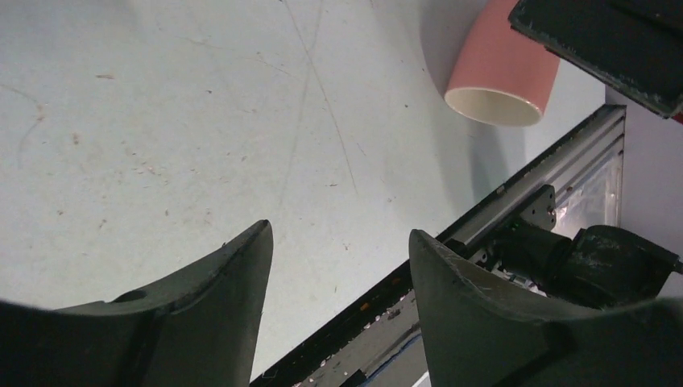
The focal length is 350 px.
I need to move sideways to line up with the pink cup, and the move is 12.5 cm right.
